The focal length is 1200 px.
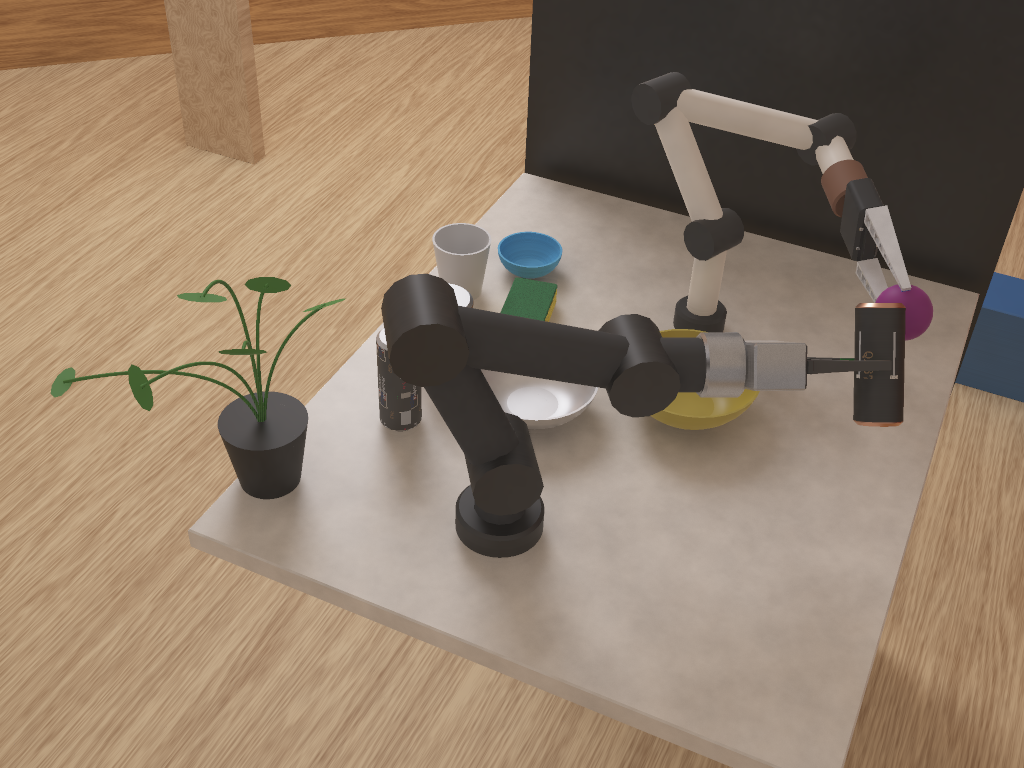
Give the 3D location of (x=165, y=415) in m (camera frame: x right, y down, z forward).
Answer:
(-0.804, 0.073, 2.789)

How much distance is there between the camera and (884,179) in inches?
69.97

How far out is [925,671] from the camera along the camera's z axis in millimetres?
2303

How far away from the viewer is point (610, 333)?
127.8cm

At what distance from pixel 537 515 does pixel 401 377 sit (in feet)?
0.915

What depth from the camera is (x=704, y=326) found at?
164.9 centimetres

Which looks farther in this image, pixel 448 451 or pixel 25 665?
pixel 25 665

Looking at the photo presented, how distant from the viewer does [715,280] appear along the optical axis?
5.319 feet

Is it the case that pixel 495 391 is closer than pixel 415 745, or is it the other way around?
pixel 495 391

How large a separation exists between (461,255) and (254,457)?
1.505 feet

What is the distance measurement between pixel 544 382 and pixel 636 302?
237mm

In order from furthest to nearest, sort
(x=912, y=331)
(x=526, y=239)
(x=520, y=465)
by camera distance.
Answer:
1. (x=526, y=239)
2. (x=912, y=331)
3. (x=520, y=465)

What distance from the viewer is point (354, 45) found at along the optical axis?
437.0cm

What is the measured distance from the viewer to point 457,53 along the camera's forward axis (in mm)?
4349

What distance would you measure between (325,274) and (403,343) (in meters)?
2.164

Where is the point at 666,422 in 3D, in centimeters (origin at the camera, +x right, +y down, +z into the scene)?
(19.1, 4.8, 149.0)

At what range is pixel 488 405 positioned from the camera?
1.237 metres
